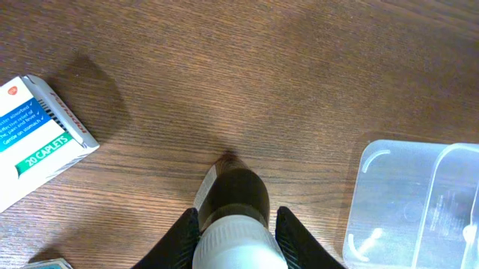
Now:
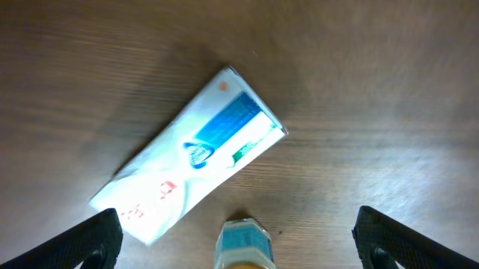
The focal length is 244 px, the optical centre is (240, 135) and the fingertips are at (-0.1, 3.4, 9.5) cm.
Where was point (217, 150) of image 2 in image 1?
out of view
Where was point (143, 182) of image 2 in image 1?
out of view
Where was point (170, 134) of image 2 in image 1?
out of view
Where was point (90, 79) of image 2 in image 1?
out of view
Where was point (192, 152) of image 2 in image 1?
out of view
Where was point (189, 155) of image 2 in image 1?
out of view
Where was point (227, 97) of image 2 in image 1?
[16, 102]
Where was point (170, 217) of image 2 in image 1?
out of view
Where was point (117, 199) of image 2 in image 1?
out of view
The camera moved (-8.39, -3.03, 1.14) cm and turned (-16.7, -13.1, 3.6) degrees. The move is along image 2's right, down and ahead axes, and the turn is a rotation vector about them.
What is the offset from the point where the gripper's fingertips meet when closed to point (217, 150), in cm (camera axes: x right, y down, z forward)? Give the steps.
In image 1: out of view, so can't triangulate
Estimated depth ≈ 14.0 cm
Right of the camera = (x − centre x) × depth ÷ focal length = (217 − 240) × 14.0 ÷ 244 = -1.3 cm
Down from the camera = (y − centre y) × depth ÷ focal length = (150 − 135) × 14.0 ÷ 244 = 0.9 cm
From the fingertips = (right, down, depth) − fingertips = (-1.3, 0.9, 14.0) − (-0.1, 3.4, 9.5) = (-1.2, -2.5, 4.5) cm
Between the fingers? no
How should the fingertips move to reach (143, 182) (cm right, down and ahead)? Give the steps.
In image 1: out of view, so can't triangulate
Estimated depth ≈ 15.3 cm
Right of the camera = (x − centre x) × depth ÷ focal length = (143 − 240) × 15.3 ÷ 244 = -6.1 cm
Down from the camera = (y − centre y) × depth ÷ focal length = (182 − 135) × 15.3 ÷ 244 = 2.9 cm
From the fingertips = (right, down, depth) − fingertips = (-6.1, 2.9, 15.3) − (-0.1, 3.4, 9.5) = (-6.0, -0.5, 5.8) cm
Between the fingers? no
